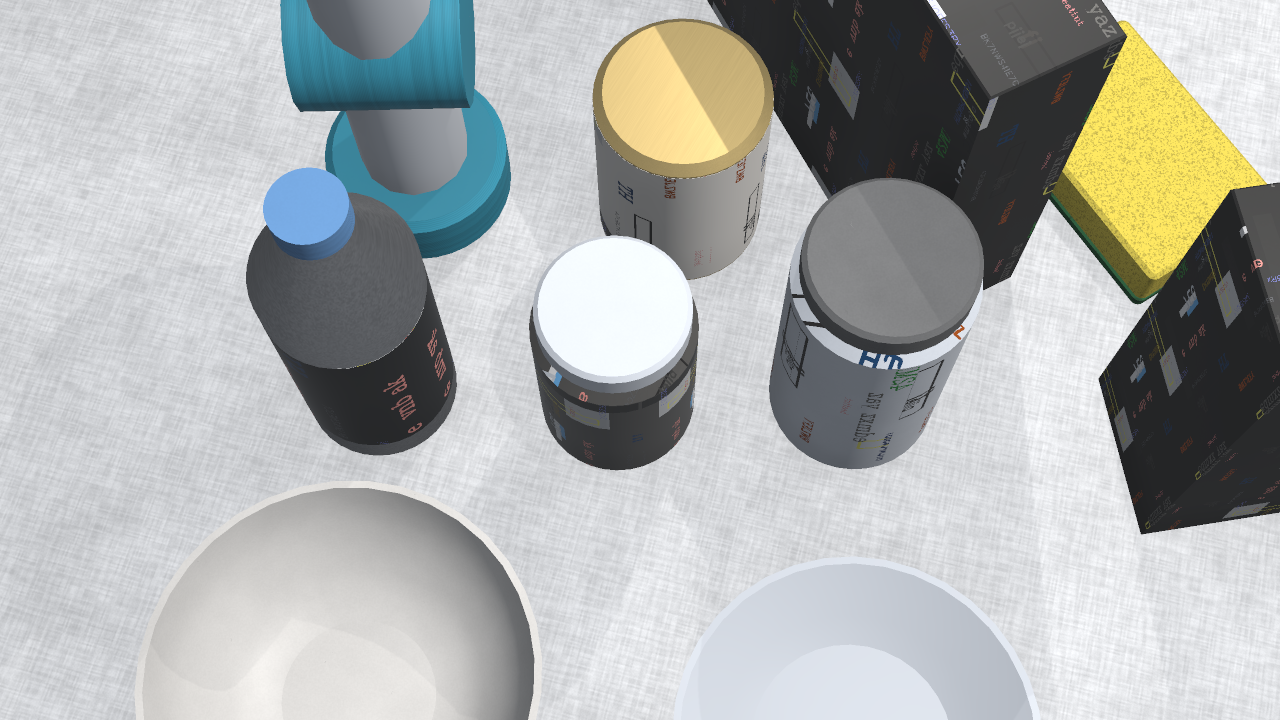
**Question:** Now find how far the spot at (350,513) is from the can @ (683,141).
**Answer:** 20.5 centimetres

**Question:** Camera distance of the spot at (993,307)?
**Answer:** 77.3 centimetres

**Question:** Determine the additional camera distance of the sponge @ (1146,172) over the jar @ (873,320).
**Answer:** 15.2 centimetres

